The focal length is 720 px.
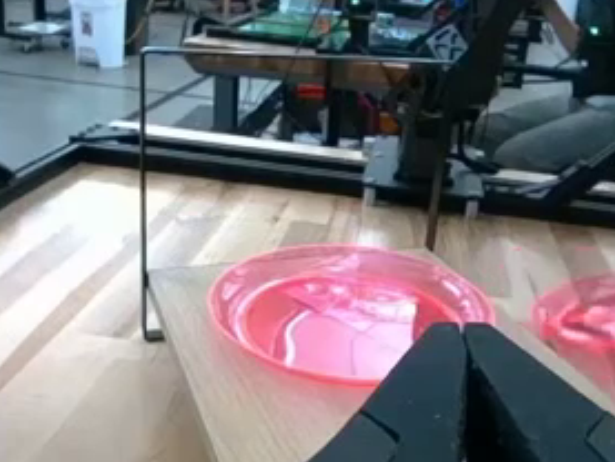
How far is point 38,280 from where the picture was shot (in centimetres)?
54.8

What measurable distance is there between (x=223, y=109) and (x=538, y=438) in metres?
1.97

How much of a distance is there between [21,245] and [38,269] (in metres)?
0.05

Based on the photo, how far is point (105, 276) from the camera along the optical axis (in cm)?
56.4

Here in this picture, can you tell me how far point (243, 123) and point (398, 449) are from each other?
79.62 inches

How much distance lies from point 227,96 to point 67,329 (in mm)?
1550

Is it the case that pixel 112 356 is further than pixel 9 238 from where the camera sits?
No

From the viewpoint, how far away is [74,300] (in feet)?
1.71

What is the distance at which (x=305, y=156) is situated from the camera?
0.86 m

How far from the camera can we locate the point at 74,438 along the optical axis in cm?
38.3

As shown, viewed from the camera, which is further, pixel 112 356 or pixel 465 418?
pixel 112 356

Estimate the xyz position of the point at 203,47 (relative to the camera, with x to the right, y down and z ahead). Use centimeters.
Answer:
(-25.0, -45.1, 181.9)

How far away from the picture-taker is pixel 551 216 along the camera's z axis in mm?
783

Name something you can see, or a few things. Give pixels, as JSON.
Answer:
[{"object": "shelf plate", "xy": [349, 305]}]

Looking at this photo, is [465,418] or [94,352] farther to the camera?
[94,352]

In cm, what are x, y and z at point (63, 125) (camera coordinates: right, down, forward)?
(-116.2, -51.0, 365.2)

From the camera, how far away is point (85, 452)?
1.226ft

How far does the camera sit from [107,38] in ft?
16.37
